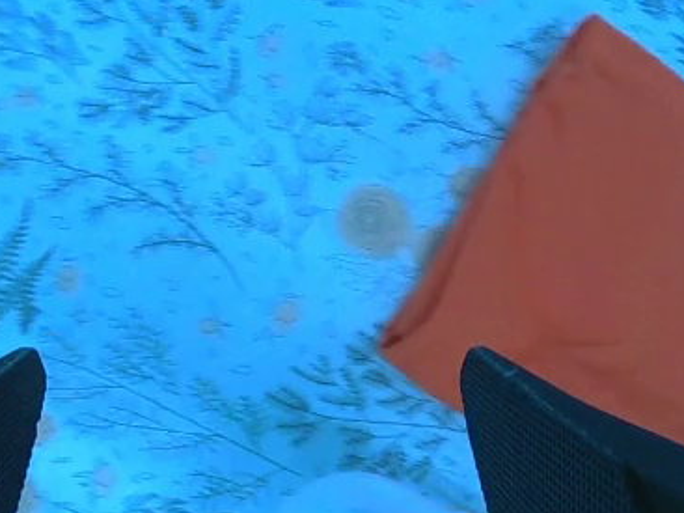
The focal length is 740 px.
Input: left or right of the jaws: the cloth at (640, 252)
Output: Right, as far as I can tell.
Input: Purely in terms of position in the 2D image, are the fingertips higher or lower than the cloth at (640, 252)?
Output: The fingertips are lower in the 2D image.
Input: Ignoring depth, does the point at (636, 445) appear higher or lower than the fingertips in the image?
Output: In the image, the point at (636, 445) appears lower than the fingertips.
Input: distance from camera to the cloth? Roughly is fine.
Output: I'd estimate 15 in.
